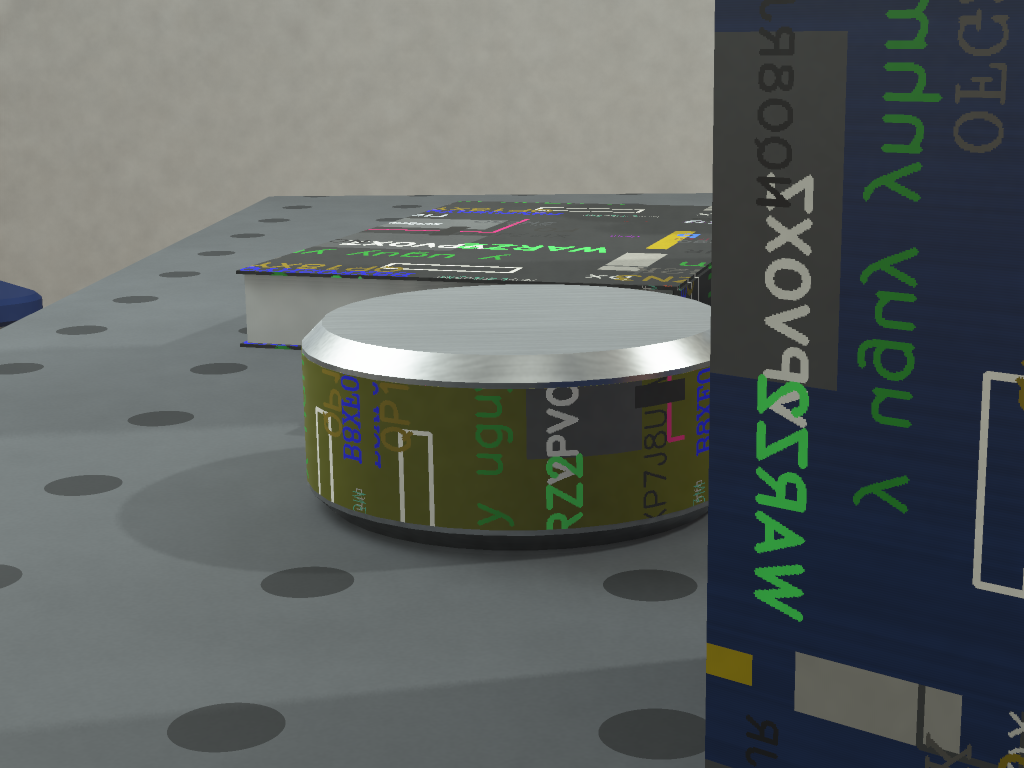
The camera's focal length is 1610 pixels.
Of the can @ <511, 415> and the spot at pixel <40, 259>, which is a longer way from the camera?

For the can @ <511, 415> versus the spot at pixel <40, 259>, the deeper object is the spot at pixel <40, 259>.

Which is nearer to the camera, would you say: the spot at pixel <559, 520> or the spot at pixel <136, 209>?

Of the spot at pixel <559, 520> and the spot at pixel <136, 209>, the shallower in depth is the spot at pixel <559, 520>.

Identify whichever of the spot at pixel <753, 376> and the spot at pixel <594, 513> lies farther from the camera.

Comparing the spot at pixel <753, 376> with the spot at pixel <594, 513>, the object at greater depth is the spot at pixel <594, 513>.

What's the camera depth reading for the spot at pixel <767, 743>, in centimeters?

From where the picture was taken, the spot at pixel <767, 743> is about 18.4 cm away.

